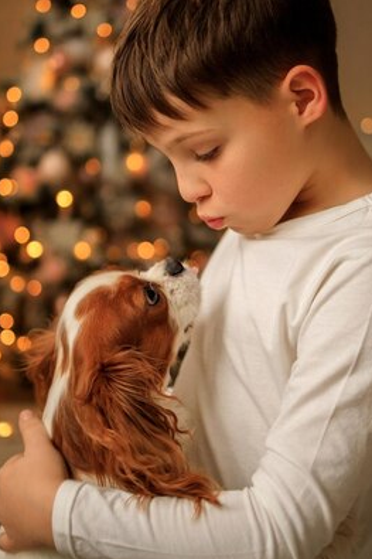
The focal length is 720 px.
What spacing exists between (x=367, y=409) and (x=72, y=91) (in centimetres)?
211

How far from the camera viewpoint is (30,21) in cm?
269

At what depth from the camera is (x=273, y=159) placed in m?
0.85

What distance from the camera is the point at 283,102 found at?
0.83 meters

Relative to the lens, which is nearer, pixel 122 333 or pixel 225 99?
pixel 225 99

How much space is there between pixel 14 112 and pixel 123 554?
2.23 m

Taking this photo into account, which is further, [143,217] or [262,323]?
[143,217]

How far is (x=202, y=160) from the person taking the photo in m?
0.87

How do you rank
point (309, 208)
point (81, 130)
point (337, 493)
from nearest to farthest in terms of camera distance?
point (337, 493), point (309, 208), point (81, 130)

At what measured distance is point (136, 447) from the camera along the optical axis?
0.87 m

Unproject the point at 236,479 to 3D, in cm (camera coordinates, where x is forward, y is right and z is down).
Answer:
(96, 7, 26)

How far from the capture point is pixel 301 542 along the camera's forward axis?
774mm

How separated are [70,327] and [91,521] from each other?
0.28 metres

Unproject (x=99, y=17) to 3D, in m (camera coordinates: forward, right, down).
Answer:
(2.58, -0.32, -0.96)

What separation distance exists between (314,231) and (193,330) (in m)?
0.24

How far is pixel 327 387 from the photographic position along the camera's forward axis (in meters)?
0.77

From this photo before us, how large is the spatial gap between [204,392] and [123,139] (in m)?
1.80

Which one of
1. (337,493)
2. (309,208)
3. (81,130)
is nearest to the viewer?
(337,493)

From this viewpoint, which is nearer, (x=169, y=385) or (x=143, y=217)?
(x=169, y=385)

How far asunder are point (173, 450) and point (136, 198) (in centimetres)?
190

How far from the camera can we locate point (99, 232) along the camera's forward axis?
271 centimetres

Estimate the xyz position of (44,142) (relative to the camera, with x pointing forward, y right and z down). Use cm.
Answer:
(268, -53, -52)

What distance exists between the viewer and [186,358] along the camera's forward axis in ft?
3.41
